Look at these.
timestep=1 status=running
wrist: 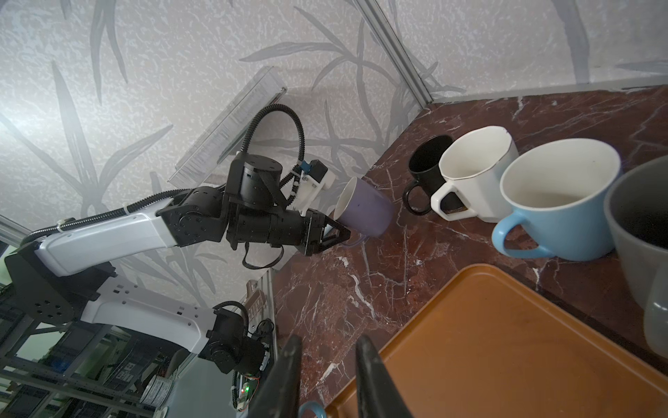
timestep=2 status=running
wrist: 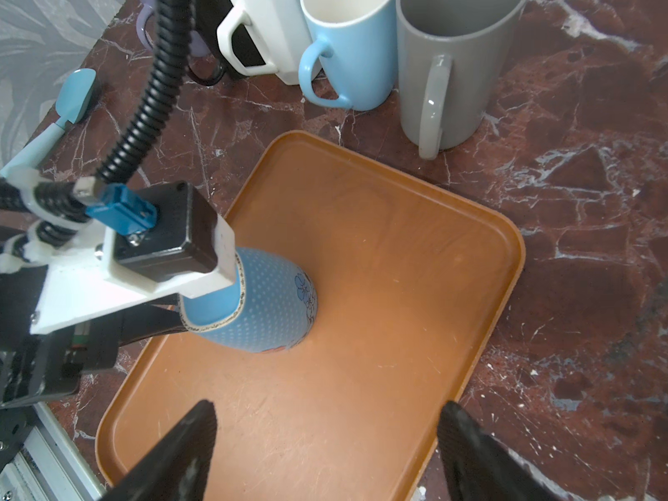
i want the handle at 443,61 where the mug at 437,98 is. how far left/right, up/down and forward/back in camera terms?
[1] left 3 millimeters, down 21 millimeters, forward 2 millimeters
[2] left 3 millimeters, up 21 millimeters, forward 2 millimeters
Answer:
[1]
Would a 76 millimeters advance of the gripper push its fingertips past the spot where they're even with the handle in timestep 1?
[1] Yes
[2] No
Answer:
[2]
